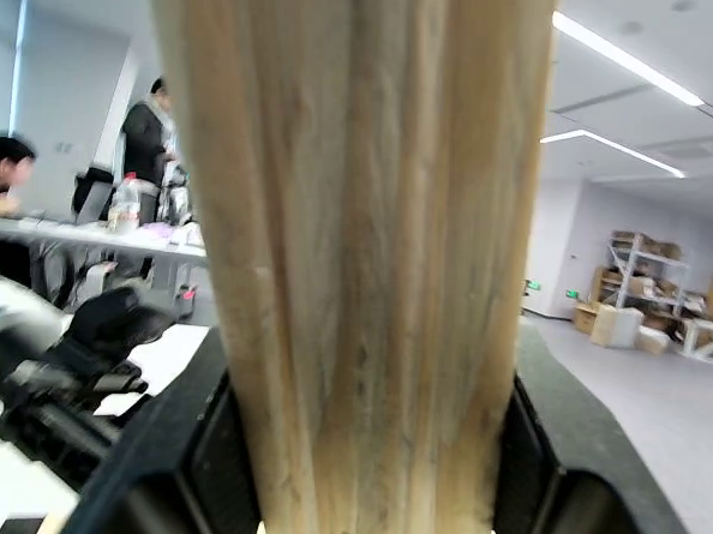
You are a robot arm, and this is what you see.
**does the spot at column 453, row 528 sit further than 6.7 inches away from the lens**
no

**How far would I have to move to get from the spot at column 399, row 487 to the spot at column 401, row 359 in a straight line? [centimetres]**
Close to 2.8 centimetres.

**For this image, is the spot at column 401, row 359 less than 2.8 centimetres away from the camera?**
no

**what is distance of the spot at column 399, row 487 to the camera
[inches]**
About 2.7 inches.

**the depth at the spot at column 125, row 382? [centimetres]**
23.2 centimetres.

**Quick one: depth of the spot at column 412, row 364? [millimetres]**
It's about 61 millimetres away.

